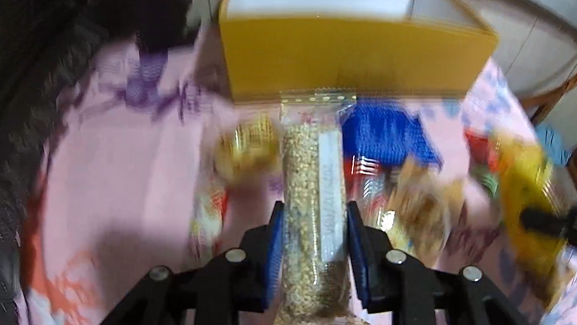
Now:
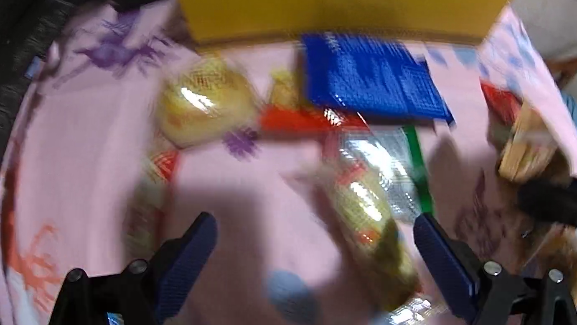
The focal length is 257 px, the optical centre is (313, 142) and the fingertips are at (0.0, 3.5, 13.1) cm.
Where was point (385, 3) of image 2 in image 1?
[389, 70]
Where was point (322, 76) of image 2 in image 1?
[347, 134]
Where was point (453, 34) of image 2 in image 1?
[442, 89]
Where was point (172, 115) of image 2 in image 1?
[227, 162]
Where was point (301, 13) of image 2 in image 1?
[322, 78]
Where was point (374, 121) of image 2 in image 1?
[384, 167]
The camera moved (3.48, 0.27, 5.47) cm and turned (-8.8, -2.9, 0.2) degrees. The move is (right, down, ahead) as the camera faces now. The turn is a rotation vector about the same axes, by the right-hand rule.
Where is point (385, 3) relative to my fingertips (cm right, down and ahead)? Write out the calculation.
Same point in image 1: (389, 70)
Lens distortion: too large to triangulate
Estimated depth ≈ 19.4 cm
Right of the camera ≈ 6.3 cm
Down from the camera ≈ -12.0 cm
Offset = (right, down, depth) - fingertips = (6.3, -12.0, 19.4) - (0.0, 3.5, 13.1) = (6.3, -15.5, 6.3) cm
Between the fingers? no
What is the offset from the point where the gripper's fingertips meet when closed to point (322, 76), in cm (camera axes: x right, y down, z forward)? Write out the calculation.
Same point in image 1: (347, 134)
Lens distortion: small
Corrected for the turn = (347, 134) rotated by (8.8, 2.9, -0.2) degrees = (361, 94)
Parallax in x = 361 - 322 = 39 px
Pixels from centre = 361 - 313 = 48 px
Depth = (focal length · move right - pixels from centre · move ahead) / parallax = (257 · 3.48 - 48 · 5.47) / 39 = (894.36 - 262.56) / 39 = 631.8 / 39 = 16.2 cm
Right of the camera = (x - centre x) · depth / focal length = (322 - 313) · 16.2 / 257 = 0.6 cm
Down from the camera = (y - centre y) · depth / focal length = (76 - 142) · 16.2 / 257 = -4.2 cm
Offset = (right, down, depth) - fingertips = (0.6, -4.2, 16.2) - (0.0, 3.5, 13.1) = (0.6, -7.7, 3.1) cm
Between the fingers? no
